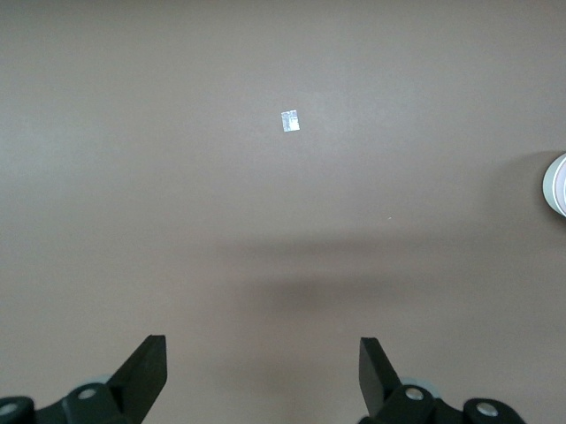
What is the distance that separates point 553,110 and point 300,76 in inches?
14.38

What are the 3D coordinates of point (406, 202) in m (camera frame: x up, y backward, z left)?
(0.020, -0.528, -0.186)

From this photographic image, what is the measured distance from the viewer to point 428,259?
538mm

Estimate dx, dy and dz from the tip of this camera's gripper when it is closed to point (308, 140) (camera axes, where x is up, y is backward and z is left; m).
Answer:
(0.179, -0.368, -0.045)

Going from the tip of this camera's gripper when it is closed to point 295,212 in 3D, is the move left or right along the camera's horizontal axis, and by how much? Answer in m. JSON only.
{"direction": "right", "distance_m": 0.026}

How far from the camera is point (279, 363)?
598 millimetres

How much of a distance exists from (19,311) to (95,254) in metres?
0.206

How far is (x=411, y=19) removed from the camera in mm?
487

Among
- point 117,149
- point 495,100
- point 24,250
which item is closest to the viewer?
point 495,100

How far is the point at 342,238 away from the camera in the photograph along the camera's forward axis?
549 millimetres

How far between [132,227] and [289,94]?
34.8 cm

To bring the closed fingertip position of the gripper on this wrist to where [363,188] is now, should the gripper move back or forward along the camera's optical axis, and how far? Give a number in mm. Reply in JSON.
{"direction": "forward", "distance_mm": 369}

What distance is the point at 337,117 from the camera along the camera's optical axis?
521 mm

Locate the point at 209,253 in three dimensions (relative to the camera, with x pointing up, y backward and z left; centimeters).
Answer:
(-6.3, -58.1, 13.0)

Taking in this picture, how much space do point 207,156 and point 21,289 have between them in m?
0.446

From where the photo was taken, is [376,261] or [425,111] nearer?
[425,111]

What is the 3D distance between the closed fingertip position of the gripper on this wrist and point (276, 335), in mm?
450

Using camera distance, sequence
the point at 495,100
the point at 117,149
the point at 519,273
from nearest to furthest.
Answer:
1. the point at 495,100
2. the point at 519,273
3. the point at 117,149

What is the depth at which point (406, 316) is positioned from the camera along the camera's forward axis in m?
0.557

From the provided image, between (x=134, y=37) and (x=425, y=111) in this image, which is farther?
(x=134, y=37)

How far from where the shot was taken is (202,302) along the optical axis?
23.52 inches

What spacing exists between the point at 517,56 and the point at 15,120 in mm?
803

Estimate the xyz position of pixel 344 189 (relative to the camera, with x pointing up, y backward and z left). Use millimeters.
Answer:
(41, -537, -92)

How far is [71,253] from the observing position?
2.016 feet

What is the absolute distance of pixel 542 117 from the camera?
486 mm

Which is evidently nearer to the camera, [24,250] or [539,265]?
[539,265]

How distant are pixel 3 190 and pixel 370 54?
2.195 feet
